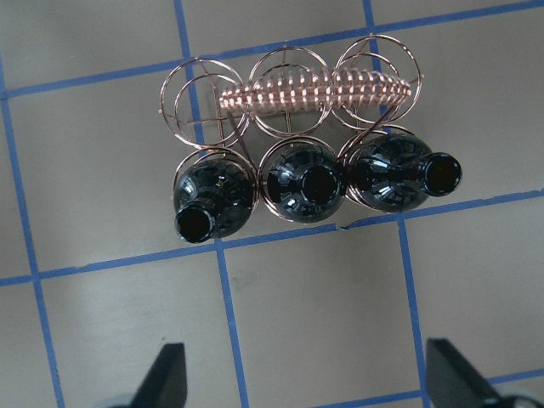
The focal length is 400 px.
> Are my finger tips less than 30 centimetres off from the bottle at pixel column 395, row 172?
Yep
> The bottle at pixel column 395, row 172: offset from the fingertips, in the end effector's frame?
Right by 8.6 centimetres / up by 6.5 centimetres / forward by 16.8 centimetres
